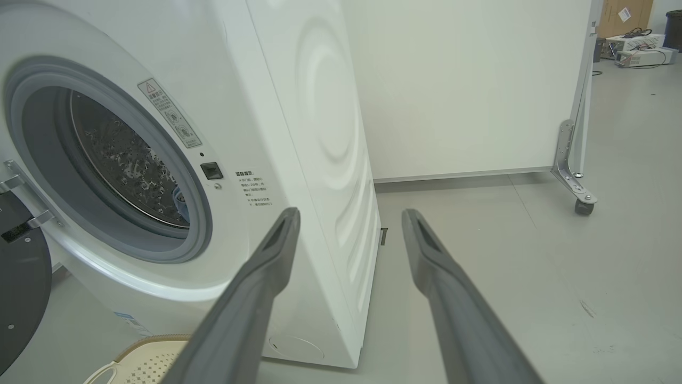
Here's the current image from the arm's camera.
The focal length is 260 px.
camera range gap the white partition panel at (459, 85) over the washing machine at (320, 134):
0.345 meters
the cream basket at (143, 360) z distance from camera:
0.500 meters
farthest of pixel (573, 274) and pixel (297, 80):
pixel (573, 274)
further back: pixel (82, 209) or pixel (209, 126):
pixel (82, 209)
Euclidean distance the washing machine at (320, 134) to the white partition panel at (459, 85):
0.543 meters
